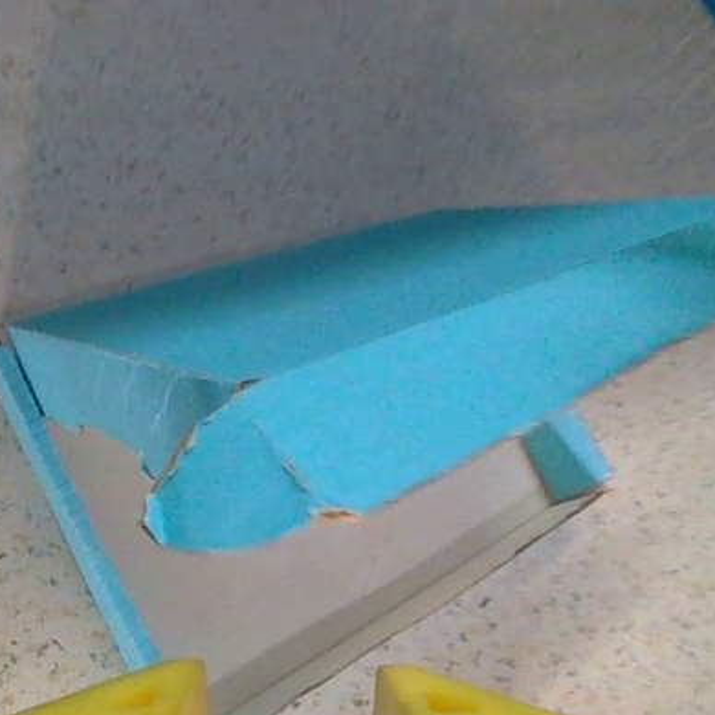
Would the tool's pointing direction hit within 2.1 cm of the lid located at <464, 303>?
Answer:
no
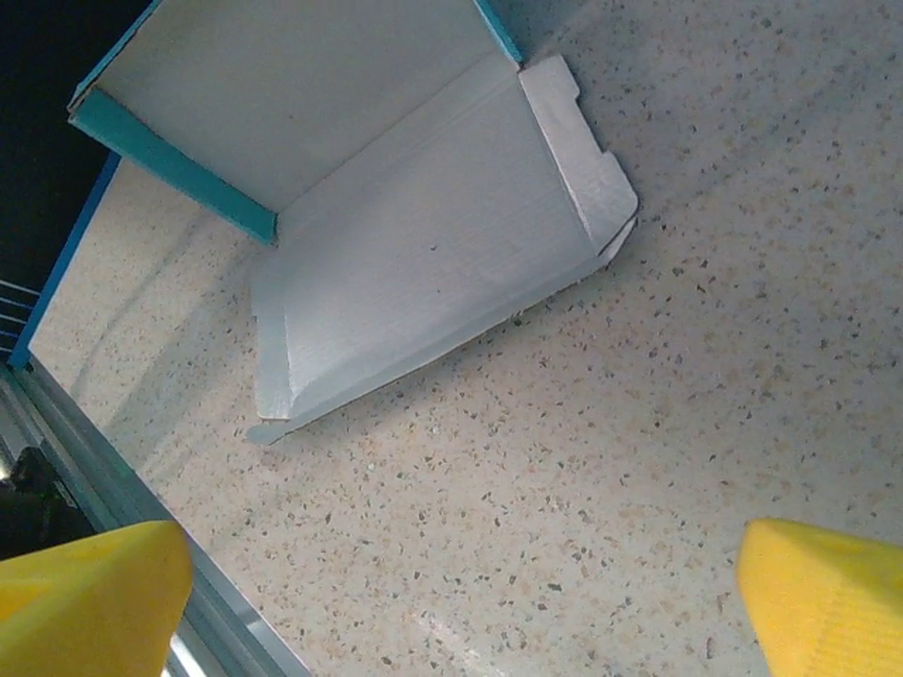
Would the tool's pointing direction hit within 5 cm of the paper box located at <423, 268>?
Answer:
yes
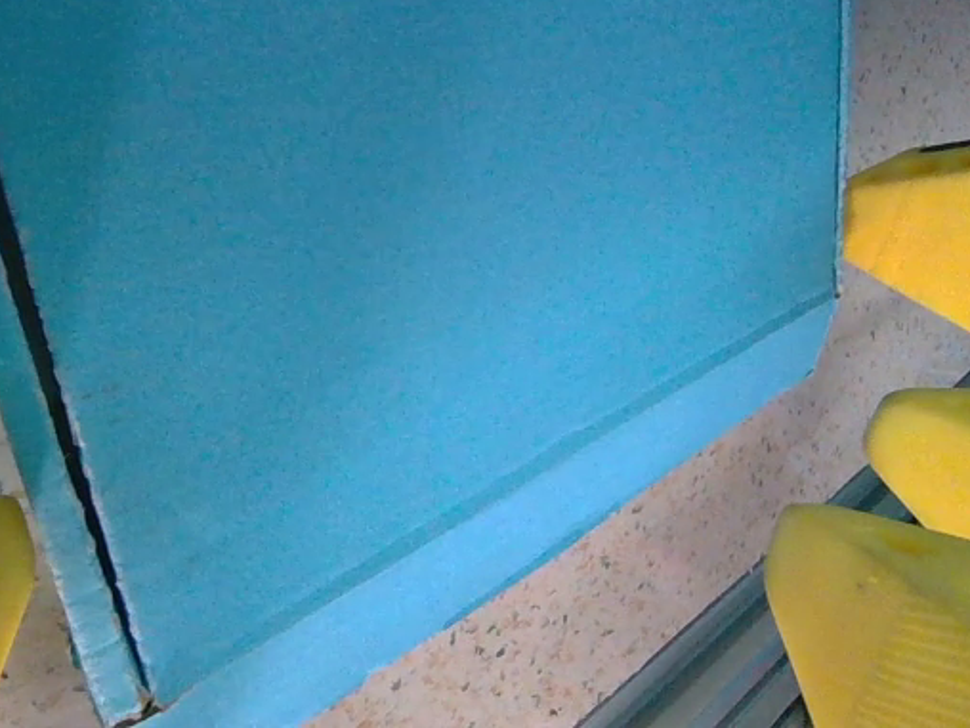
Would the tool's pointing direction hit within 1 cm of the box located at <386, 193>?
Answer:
no
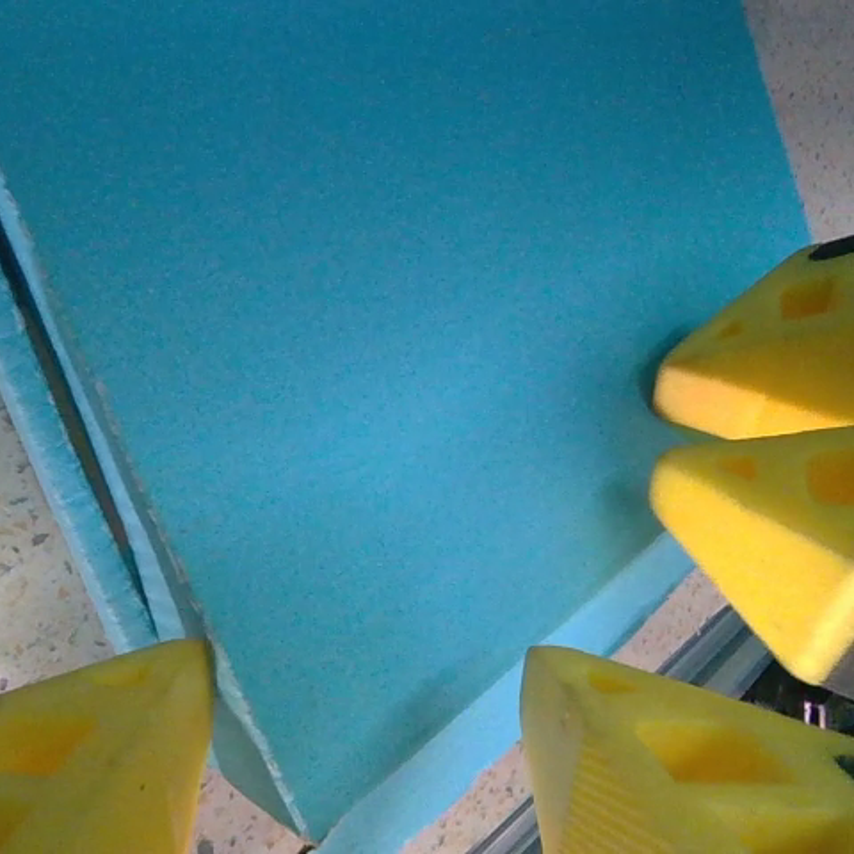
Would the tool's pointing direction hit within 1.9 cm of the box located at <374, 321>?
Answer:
no
